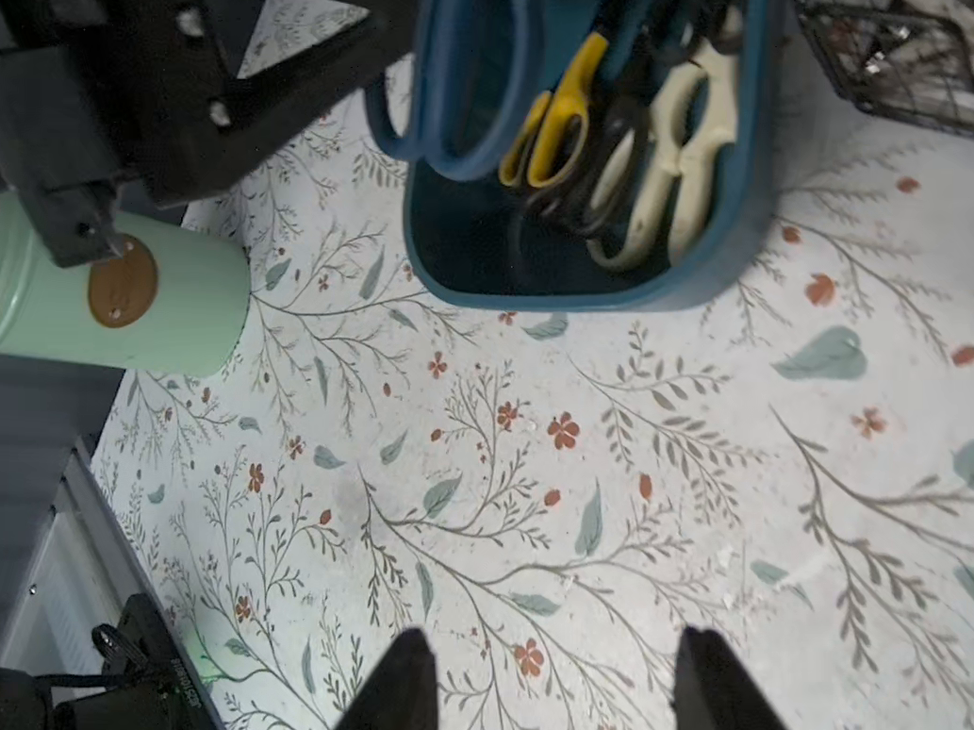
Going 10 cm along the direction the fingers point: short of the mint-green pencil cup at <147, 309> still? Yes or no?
yes
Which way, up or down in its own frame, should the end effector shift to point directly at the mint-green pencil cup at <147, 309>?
down
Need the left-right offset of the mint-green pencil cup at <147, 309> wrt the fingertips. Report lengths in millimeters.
281 mm to the left
